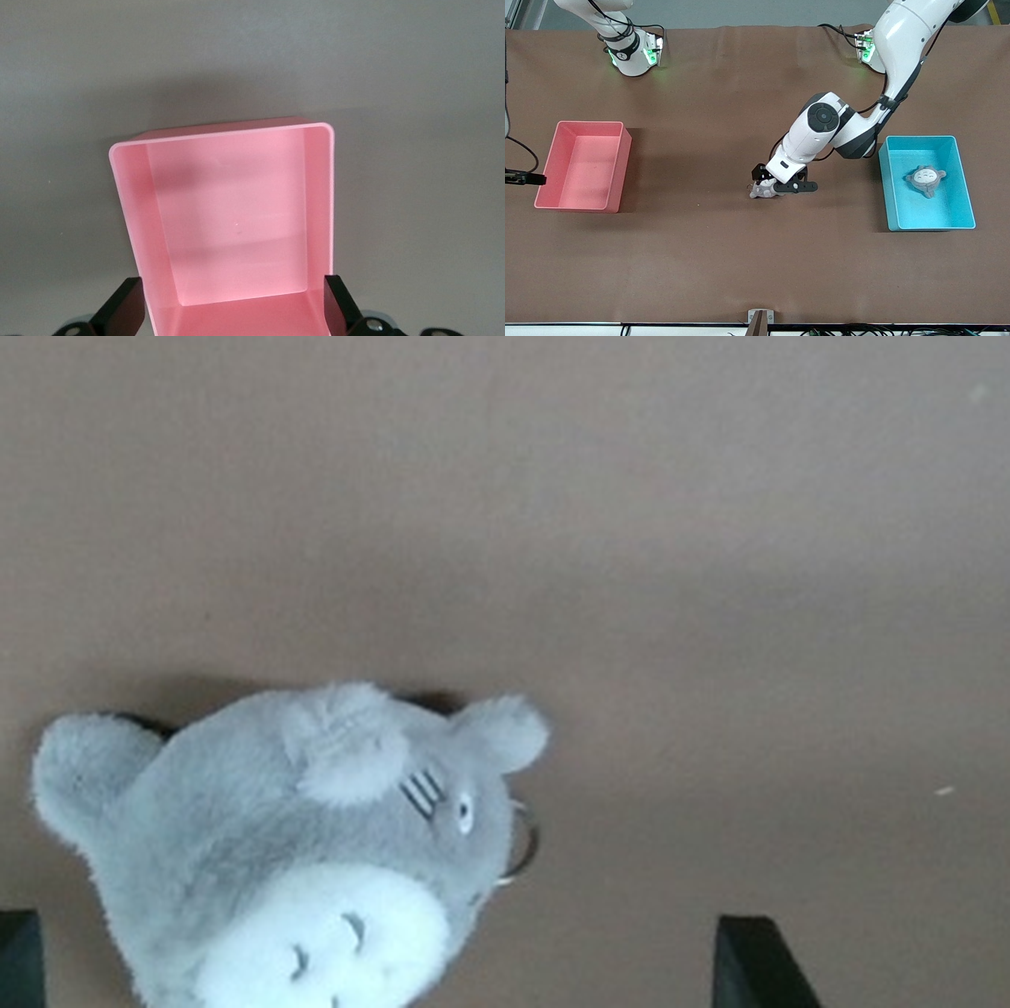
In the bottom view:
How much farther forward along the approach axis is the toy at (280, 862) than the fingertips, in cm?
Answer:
Estimated 5.5 cm.
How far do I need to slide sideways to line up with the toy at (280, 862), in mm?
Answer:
Roughly 22 mm to the left.
